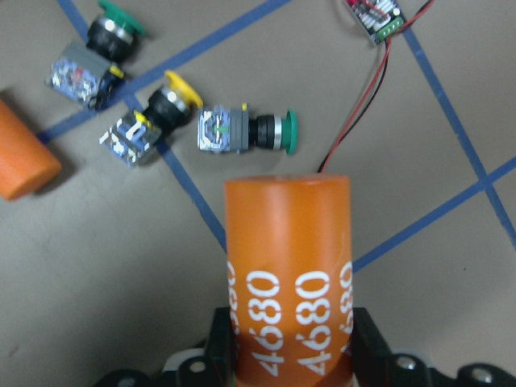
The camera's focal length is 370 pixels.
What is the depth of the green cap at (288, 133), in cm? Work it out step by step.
True size ≈ 3.5 cm
Edges: (288, 154), (290, 110)
Apparent size = √((290 - 288)² + (154 - 110)²) = 44 px
Distance from the camera = focal length · true size / apparent size = 370 · 3.5 / 44 = 29.4 cm
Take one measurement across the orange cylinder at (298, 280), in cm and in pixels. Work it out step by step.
True size ≈ 4.2 cm
Edges: (229, 282), (350, 279)
Apparent size = √((350 - 229)² + (282 - 279)²) = 121 px
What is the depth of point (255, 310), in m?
0.124
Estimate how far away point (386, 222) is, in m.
0.347
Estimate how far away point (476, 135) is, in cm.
35.4
